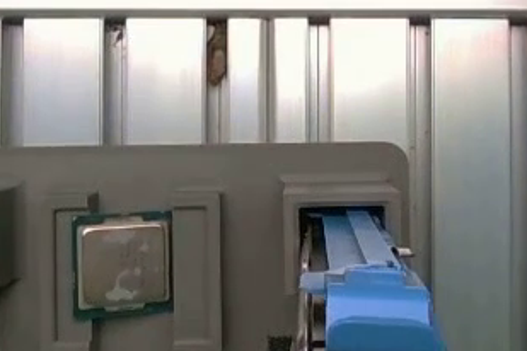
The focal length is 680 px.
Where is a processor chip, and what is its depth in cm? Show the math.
Position in the image: (121, 249)
Endpoints: (120, 216), (123, 313)
Size in the image = √((123 − 120)² + (313 − 216)²) = 97 px
Actual size ≈ 3.5 cm
Depth = focal length × actual size / size in the image = 680 × 3.5 / 97 = 24.5 cm
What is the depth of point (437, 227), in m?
0.27
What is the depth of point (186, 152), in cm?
25.4
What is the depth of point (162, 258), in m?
0.25
